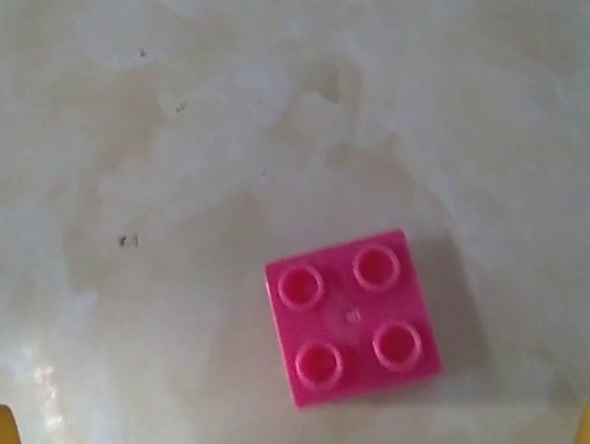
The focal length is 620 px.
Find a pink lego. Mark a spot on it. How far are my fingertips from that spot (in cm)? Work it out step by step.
Where the fingertips would meet: pixel (299, 437), depth ≈ 9.3 cm
Pink lego: pixel (352, 323), depth ≈ 12.9 cm
Ahead = object depth − fingertip depth = 12.9 − 9.3 = 3.6 cm
Right of the fingertips ≈ 1.1 cm
Down from the fingertips ≈ -1.0 cm
Total distance = √(ahead² + right² + down²) = √(3.6² + 1.1² + (-1.0)²) = 3.9 cm
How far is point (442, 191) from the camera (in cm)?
15.3
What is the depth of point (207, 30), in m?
0.17
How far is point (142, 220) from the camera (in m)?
0.16
